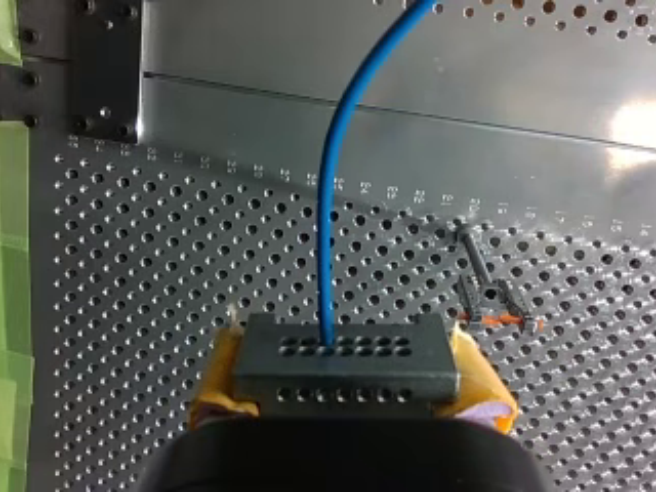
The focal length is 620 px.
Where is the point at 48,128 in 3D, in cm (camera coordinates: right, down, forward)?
(-20.6, -8.7, 46.3)

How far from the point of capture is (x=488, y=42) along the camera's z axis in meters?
0.413

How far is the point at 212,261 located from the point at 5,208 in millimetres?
165

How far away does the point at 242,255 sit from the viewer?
473mm

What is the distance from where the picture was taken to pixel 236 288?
48.5 cm

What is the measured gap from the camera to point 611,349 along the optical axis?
46.1cm

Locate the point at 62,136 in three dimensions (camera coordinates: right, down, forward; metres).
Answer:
(-0.196, -0.081, 0.463)

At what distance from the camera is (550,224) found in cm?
44.2

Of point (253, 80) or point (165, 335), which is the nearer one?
point (253, 80)

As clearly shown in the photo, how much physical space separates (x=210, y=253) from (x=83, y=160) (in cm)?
11.6

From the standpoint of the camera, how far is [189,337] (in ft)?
1.638

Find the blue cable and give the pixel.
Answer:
[326, 236]

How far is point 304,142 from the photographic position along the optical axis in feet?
1.459

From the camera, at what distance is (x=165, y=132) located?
45.5 centimetres

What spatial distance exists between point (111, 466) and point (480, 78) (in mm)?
440

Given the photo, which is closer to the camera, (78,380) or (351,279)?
(351,279)

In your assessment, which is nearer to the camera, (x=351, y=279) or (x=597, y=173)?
(x=597, y=173)

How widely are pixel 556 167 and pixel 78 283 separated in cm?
37.3

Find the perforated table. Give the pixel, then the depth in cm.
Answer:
[618,80], 41.1 cm

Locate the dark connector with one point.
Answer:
(351, 378)
